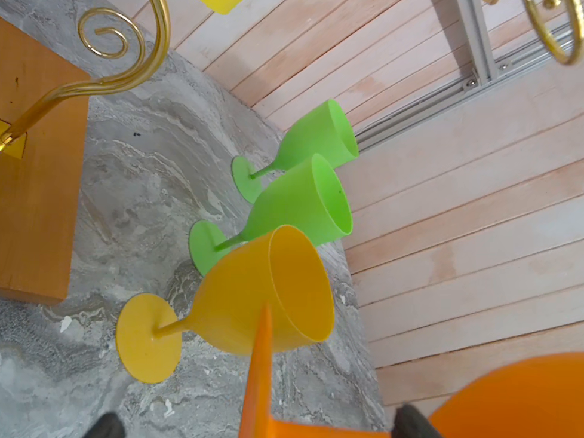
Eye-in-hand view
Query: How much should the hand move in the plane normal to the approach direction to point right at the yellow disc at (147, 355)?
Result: left by 9.6 centimeters / down by 18.1 centimeters
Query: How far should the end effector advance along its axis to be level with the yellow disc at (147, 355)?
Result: 18.9 centimeters
